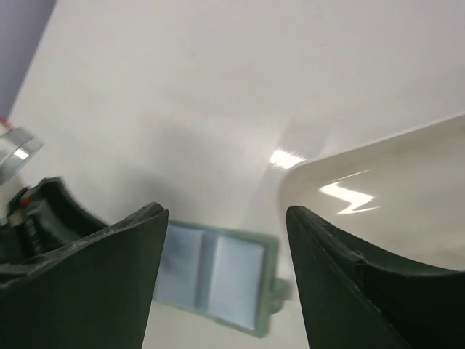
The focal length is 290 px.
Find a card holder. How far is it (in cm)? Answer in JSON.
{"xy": [219, 279], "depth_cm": 32.5}
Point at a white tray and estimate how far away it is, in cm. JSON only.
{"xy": [392, 182], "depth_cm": 27.1}
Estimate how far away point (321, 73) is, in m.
0.316
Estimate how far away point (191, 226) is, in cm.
35.7
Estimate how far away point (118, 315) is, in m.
0.086
